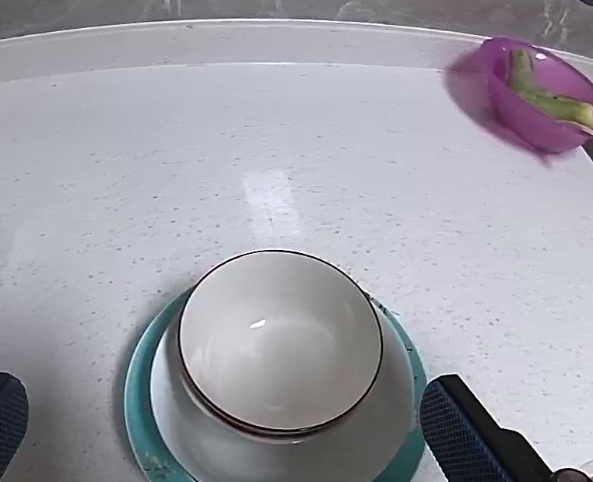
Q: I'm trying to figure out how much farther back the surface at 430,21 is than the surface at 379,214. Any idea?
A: 15.9 cm
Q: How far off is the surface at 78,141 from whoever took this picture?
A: 48.2 cm
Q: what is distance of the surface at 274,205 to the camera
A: 46.7 cm
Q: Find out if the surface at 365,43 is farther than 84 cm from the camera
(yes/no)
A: no
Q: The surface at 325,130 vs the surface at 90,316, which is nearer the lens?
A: the surface at 90,316
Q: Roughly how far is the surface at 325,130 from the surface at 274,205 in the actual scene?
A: 14.1 cm
